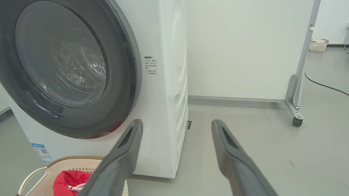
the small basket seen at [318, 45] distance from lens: 240.3 cm
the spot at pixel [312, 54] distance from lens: 234.7 cm
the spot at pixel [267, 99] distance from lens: 108.1 cm
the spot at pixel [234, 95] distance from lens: 110.5 cm
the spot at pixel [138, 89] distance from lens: 46.5 cm
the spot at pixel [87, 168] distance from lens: 59.4 cm
